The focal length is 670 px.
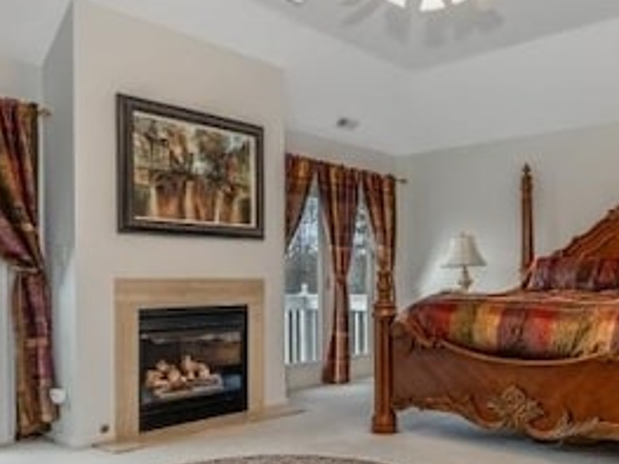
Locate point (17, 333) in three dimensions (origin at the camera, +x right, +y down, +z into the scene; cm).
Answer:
(-177, 65, 437)

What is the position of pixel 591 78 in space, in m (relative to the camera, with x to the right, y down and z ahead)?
(2.30, -1.23, 5.32)

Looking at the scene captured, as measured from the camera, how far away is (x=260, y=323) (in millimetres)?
5124

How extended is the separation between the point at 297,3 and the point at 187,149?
1265 millimetres

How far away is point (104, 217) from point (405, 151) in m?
3.65

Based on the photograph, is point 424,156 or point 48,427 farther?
point 424,156

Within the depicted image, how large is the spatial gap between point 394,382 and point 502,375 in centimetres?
82

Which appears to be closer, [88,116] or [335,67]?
[88,116]

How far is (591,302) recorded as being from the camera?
3.77 metres

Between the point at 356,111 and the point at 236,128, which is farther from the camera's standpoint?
the point at 356,111

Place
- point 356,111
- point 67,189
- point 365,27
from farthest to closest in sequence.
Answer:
1. point 356,111
2. point 365,27
3. point 67,189

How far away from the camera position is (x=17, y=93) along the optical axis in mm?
4571

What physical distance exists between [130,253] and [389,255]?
3.10 meters

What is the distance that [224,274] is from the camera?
16.4 feet

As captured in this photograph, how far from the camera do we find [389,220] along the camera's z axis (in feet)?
22.7

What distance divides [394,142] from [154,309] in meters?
3.38

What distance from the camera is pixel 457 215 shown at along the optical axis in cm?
672

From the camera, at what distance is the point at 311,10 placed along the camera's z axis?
4.98 meters

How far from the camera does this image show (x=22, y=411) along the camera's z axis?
4294 millimetres

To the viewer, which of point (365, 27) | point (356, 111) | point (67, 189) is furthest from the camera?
point (356, 111)

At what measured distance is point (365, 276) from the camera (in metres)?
6.98

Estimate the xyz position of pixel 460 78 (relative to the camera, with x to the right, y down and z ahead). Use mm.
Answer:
(1378, -1350, 6040)

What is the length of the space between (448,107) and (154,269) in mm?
3276
